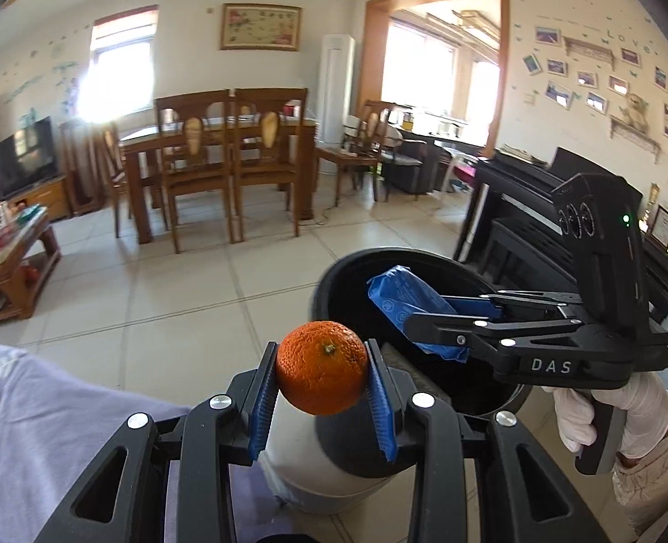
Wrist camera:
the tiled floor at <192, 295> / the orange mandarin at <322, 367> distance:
142 cm
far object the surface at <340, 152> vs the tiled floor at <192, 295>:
the surface at <340, 152>
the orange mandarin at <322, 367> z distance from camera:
10 cm
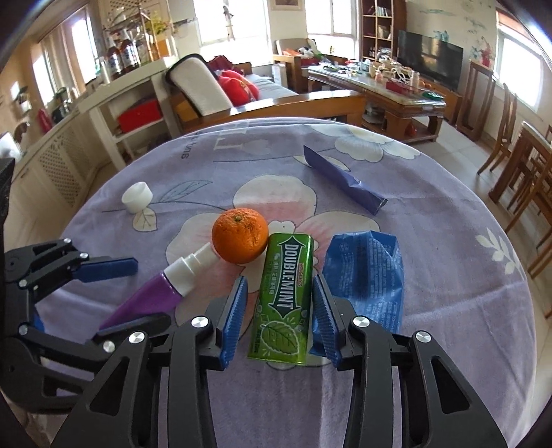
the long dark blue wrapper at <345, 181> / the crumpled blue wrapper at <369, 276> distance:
9 cm
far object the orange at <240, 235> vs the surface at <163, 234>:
the surface at <163, 234>
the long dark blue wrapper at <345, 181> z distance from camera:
18 cm
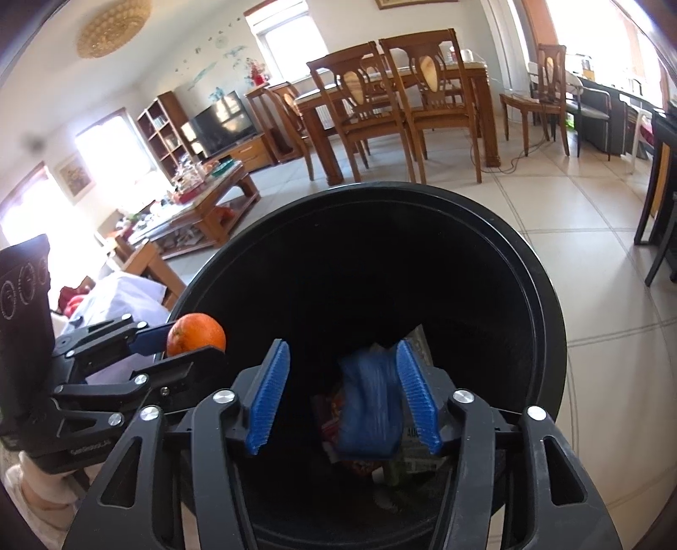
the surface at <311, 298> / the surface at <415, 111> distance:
161 cm
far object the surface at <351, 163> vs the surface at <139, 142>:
the surface at <139, 142>
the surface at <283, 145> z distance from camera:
311 cm
